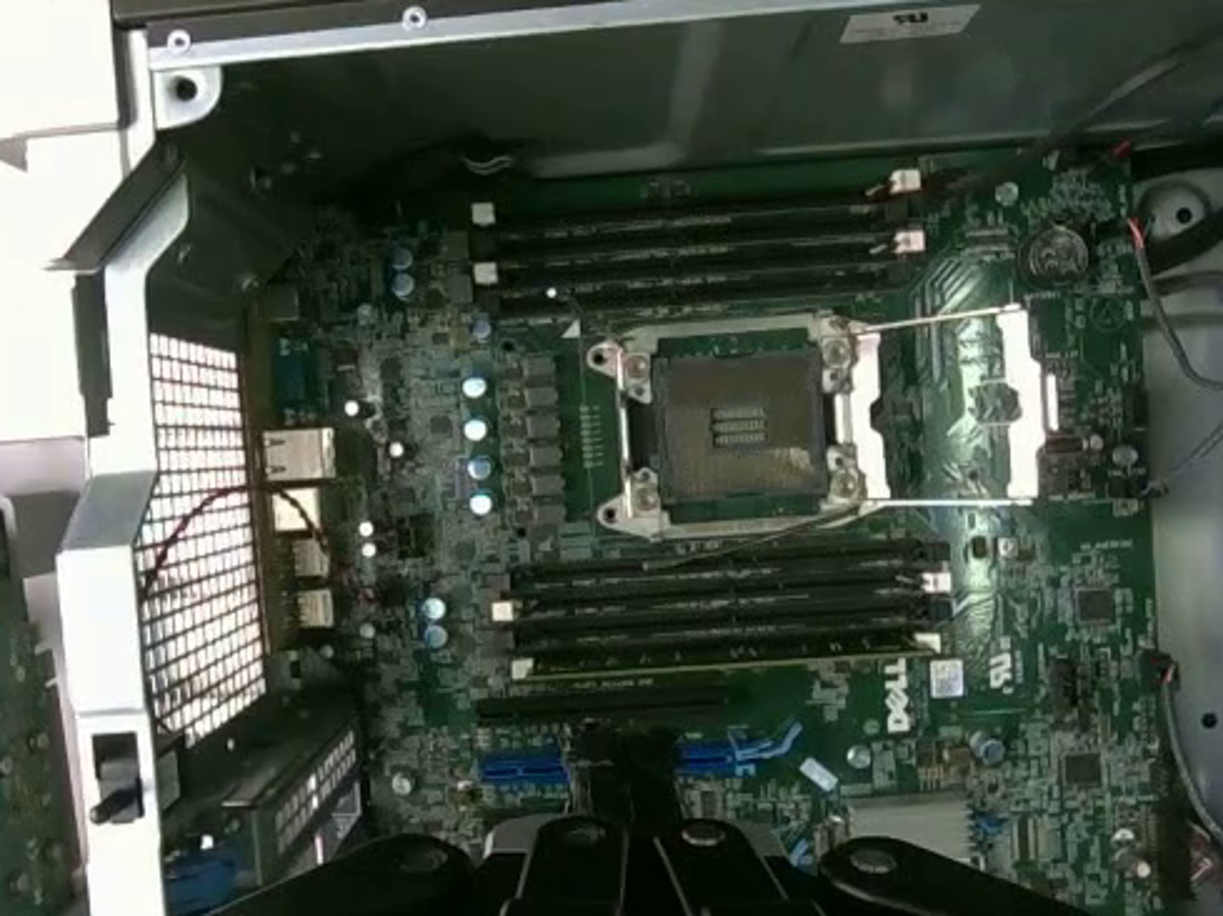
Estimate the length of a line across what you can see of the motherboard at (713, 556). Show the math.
Physical size ≈ 30.7 cm
Edge pixels: (270, 580), (1149, 533)
Apparent size = √((1149 - 270)² + (580 - 533)²) = 880 px
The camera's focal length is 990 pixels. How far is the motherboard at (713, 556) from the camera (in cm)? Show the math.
Distance = focal length · physical size / apparent size = 990 · 30.7 / 880 = 34.5 cm
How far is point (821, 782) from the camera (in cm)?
35.1
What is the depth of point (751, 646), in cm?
34.9
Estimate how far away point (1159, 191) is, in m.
0.356
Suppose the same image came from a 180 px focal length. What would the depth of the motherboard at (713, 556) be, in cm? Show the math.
Distance = focal length · physical size / apparent size = 180 · 30.7 / 880 = 6.3 cm
